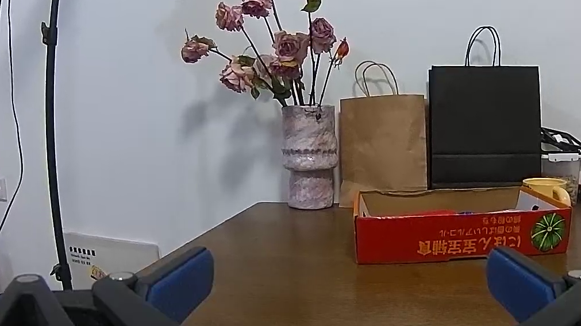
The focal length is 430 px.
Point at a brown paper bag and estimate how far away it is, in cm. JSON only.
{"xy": [383, 130], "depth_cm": 99.3}
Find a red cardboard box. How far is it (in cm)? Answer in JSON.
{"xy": [441, 223], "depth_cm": 57.8}
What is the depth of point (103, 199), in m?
1.174
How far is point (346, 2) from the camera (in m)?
1.043
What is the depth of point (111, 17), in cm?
113.7
